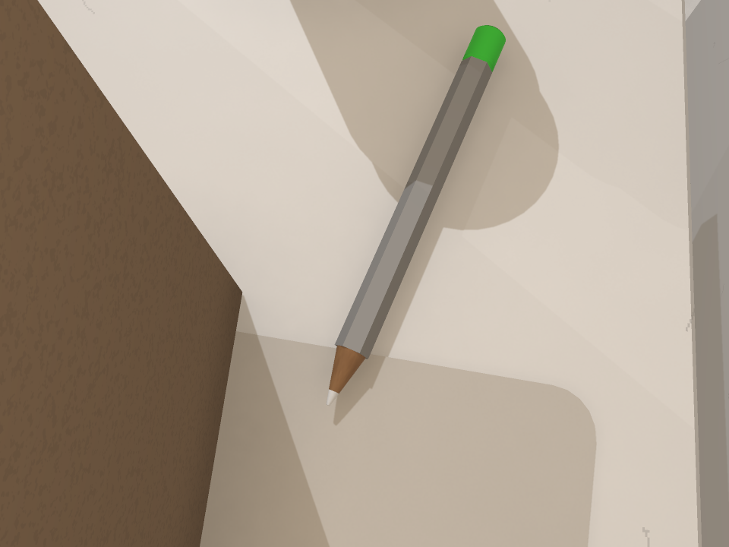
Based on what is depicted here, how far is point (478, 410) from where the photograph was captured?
0.217 meters

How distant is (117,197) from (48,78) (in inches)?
1.14

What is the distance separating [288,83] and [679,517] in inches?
7.24

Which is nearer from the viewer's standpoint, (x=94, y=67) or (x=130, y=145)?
(x=130, y=145)

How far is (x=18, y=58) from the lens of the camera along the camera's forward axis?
0.081m

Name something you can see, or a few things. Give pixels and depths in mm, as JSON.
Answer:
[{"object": "pencil", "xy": [414, 207], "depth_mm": 223}]

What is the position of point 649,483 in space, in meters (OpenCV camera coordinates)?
(0.084, 0.062, 0.213)

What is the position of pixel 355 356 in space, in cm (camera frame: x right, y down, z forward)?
(-0.3, 2.4, 21.2)

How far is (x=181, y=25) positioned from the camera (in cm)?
25.2

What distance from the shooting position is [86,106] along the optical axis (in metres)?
0.100

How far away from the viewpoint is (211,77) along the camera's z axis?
246 millimetres

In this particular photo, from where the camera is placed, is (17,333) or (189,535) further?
(189,535)

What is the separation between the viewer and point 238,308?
22.3 cm

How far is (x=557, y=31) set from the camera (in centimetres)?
25.1

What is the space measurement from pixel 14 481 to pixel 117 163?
0.049 meters

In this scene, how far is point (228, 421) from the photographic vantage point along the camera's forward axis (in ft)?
0.709

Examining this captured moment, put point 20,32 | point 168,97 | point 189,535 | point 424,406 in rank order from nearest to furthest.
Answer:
point 20,32 → point 189,535 → point 424,406 → point 168,97

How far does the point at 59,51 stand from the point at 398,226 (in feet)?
0.460
